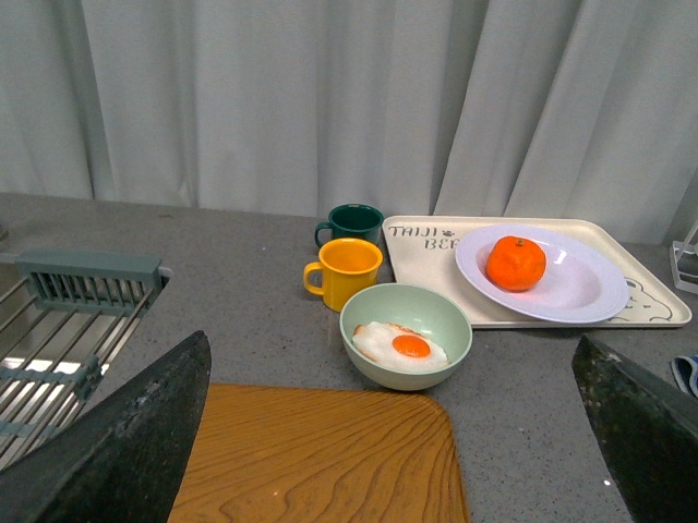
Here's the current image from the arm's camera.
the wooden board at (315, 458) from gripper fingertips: 30.4 cm
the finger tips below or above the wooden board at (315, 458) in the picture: above
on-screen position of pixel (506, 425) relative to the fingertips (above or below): below
